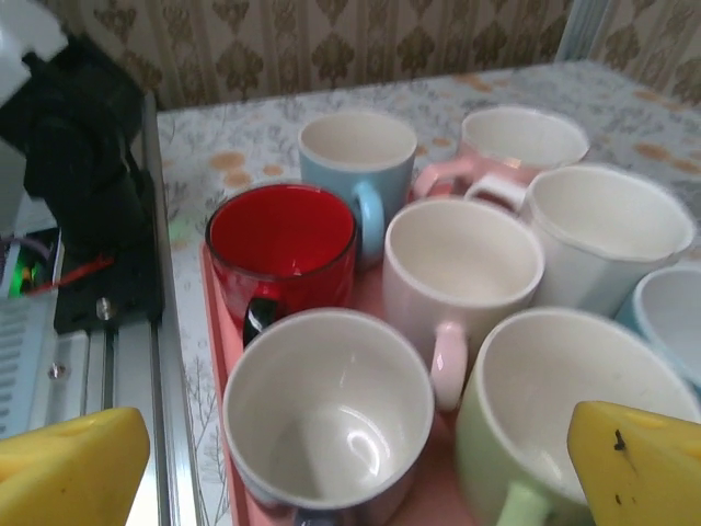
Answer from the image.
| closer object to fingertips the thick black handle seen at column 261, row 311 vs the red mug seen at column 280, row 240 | the thick black handle |
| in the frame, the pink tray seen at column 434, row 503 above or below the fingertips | below |
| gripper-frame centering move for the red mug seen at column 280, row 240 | left 5.0 cm; down 4.0 cm |
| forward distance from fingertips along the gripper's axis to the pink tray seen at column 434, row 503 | 7.9 cm |
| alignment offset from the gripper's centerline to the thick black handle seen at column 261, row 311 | left 4.7 cm; down 4.2 cm |
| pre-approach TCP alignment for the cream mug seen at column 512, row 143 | right 12.0 cm; up 1.8 cm |
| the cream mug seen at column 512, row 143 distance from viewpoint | 32.0 cm |
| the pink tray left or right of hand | right |
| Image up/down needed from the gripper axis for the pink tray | down |
